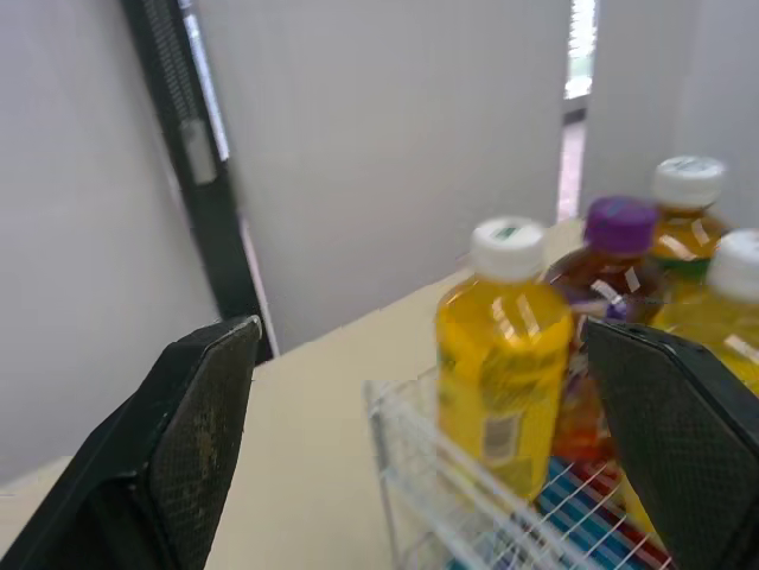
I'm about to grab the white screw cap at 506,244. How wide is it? 3 cm
